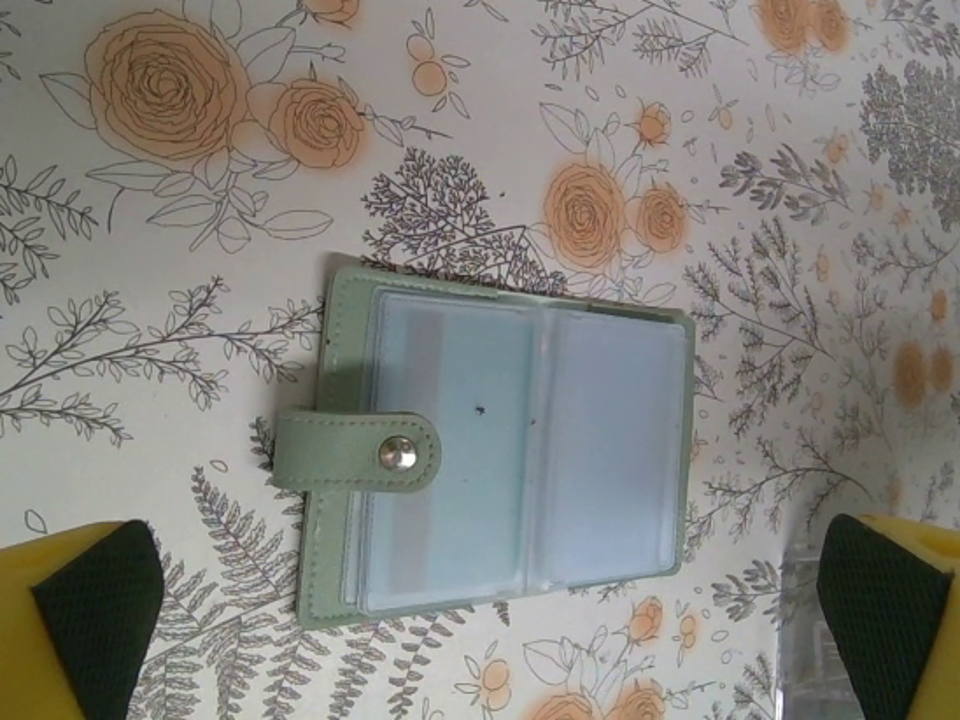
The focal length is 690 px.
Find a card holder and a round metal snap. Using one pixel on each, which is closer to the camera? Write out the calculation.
Card holder: at (542, 409), depth ≈ 23.4 cm
Round metal snap: at (396, 449), depth ≈ 18.5 cm
Comparison: 18.5 < 23.4
Closer: round metal snap
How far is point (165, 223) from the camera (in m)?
0.178
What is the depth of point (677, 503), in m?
0.265
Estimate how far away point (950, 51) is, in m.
0.432
